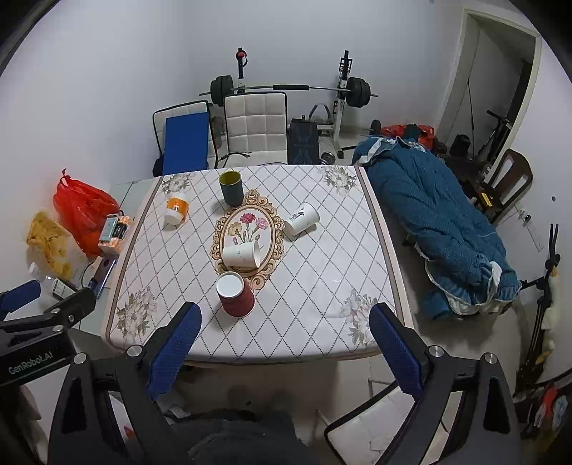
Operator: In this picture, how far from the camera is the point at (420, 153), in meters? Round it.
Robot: 1.55
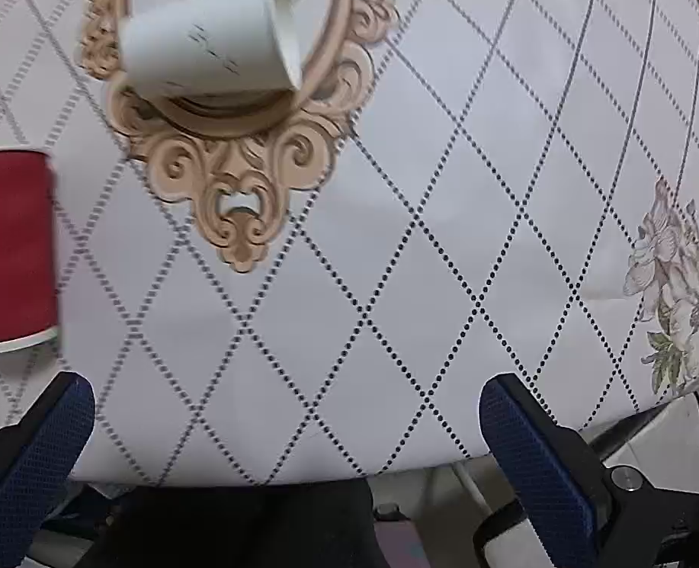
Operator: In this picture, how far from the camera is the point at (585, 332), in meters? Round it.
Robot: 0.28
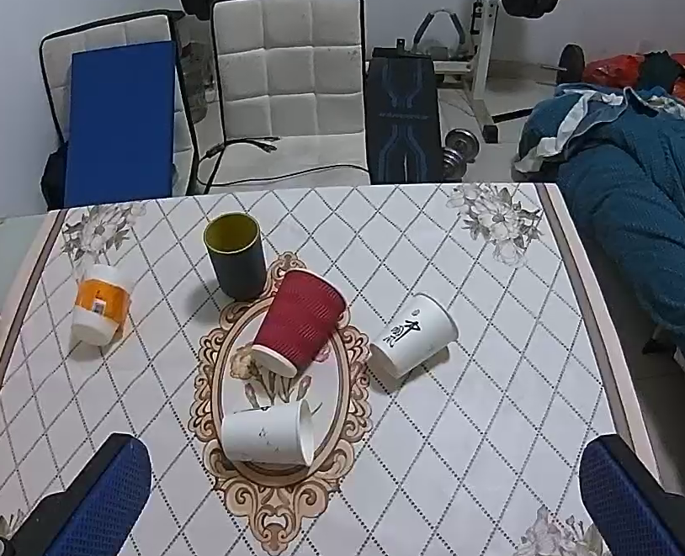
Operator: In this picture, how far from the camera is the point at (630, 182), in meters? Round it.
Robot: 1.44
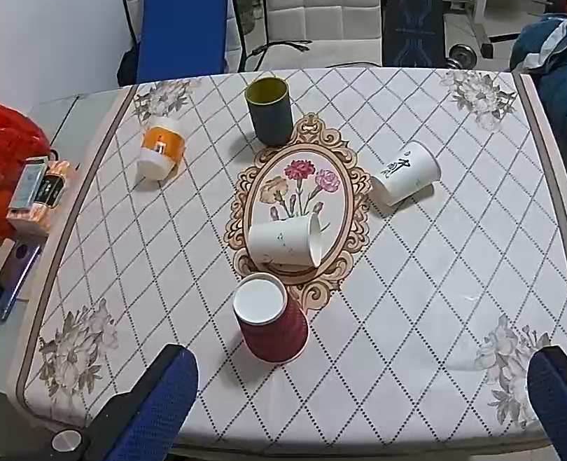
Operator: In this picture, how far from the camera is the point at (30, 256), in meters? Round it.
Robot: 0.69
